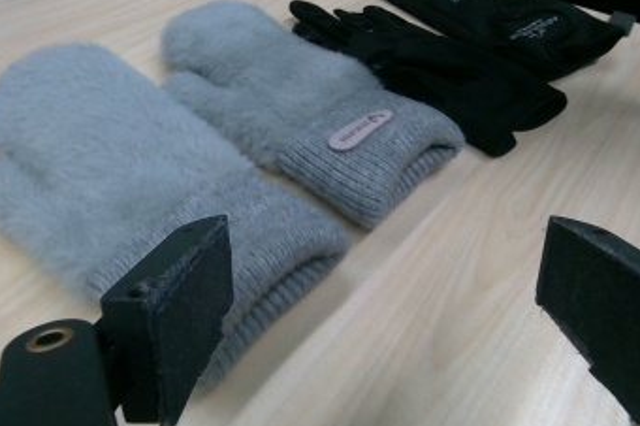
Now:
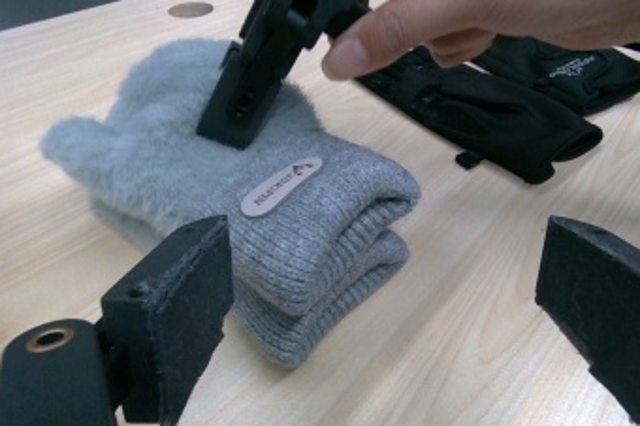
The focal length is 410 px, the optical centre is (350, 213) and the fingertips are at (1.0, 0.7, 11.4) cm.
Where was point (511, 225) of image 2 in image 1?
[470, 203]
